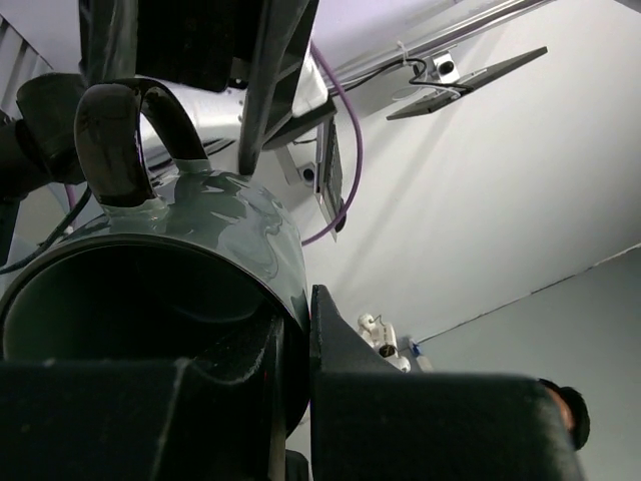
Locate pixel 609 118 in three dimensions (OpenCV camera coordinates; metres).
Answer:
(0.949, -0.406, 1.266)

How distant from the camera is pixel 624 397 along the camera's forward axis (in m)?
1.779

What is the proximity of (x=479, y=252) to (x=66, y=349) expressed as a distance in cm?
171.1

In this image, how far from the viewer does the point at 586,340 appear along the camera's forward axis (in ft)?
6.357

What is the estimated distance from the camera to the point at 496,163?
49.84 inches

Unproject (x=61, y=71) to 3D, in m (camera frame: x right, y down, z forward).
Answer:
(-0.399, -0.266, 0.601)

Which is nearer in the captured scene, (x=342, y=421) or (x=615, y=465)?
(x=342, y=421)

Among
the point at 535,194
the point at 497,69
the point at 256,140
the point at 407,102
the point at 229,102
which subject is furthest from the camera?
the point at 535,194

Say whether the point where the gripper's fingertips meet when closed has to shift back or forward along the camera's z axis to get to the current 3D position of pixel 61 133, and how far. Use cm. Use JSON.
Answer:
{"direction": "forward", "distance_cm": 18.8}

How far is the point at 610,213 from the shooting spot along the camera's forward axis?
5.861 feet

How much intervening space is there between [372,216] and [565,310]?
1420 millimetres

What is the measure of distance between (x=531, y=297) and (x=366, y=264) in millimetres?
1195

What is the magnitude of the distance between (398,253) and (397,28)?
2.897ft

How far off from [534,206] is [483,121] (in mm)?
600

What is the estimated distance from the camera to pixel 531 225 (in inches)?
64.40

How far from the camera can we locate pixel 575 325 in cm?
198.6

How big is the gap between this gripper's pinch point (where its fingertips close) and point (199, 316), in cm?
5.1

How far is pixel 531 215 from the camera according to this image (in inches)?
61.89

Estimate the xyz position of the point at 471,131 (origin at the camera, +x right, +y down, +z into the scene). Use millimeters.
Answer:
(438, -320, 1123)

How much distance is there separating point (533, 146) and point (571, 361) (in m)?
1.235

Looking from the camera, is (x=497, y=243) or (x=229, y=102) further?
(x=497, y=243)

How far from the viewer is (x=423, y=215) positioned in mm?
1354

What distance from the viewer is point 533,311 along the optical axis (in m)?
2.078

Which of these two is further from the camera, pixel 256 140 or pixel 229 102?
pixel 229 102

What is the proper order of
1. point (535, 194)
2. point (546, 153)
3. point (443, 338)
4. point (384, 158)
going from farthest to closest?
point (443, 338), point (535, 194), point (546, 153), point (384, 158)

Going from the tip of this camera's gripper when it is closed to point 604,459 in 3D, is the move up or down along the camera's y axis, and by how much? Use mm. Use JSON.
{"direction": "down", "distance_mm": 922}

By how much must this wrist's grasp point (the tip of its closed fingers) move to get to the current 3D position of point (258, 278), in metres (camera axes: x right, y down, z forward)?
(-0.009, -0.009, -0.049)
